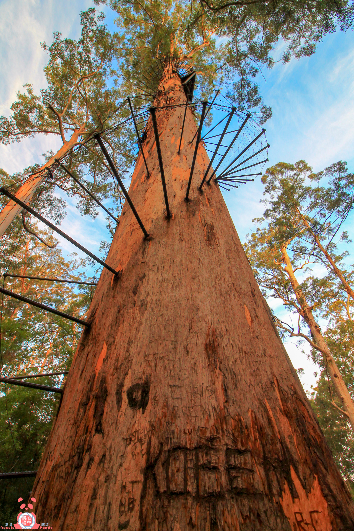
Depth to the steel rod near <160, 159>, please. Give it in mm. Roughly 2209 mm from the viewpoint.
